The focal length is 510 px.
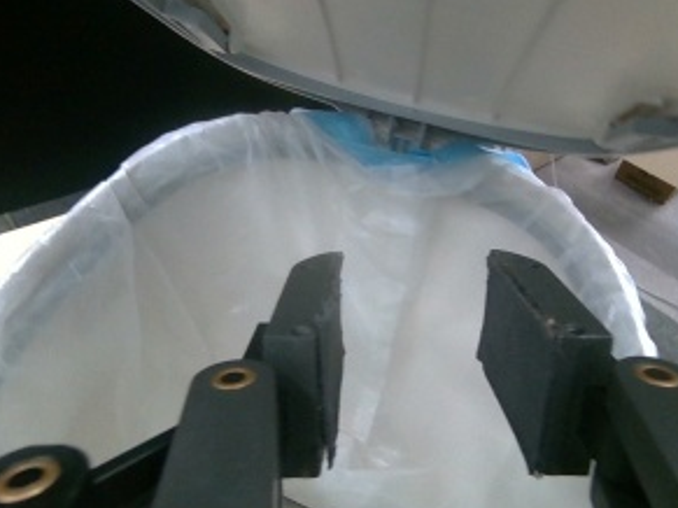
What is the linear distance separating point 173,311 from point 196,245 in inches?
1.24

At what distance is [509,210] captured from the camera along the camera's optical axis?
0.730 feet

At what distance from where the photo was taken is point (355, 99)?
0.711ft

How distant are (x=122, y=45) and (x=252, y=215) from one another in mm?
399

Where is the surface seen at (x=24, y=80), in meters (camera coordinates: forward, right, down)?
(0.511, -0.307, -0.170)

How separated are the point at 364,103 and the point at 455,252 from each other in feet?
0.274

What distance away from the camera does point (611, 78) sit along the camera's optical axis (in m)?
0.153

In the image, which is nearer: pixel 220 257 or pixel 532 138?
pixel 532 138

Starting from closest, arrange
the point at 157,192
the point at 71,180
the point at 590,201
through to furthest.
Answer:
1. the point at 157,192
2. the point at 71,180
3. the point at 590,201

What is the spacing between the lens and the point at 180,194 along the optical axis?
0.701ft

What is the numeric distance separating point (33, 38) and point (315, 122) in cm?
40.2

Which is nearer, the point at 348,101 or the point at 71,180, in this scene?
the point at 348,101

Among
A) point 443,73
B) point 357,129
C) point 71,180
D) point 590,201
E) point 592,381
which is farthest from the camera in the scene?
point 590,201

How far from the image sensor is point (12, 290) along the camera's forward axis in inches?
5.75

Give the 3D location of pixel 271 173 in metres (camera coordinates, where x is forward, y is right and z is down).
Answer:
(0.239, -0.031, -0.038)

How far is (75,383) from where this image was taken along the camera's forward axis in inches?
6.89

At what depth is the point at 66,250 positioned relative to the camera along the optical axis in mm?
164

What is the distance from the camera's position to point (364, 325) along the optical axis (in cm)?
28.6

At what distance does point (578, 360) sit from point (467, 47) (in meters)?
0.123

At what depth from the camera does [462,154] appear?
0.221m

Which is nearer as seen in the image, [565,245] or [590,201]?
[565,245]

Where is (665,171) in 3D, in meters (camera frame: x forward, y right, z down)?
(1.333, 0.894, -0.227)

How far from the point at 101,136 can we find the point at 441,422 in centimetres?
51.0
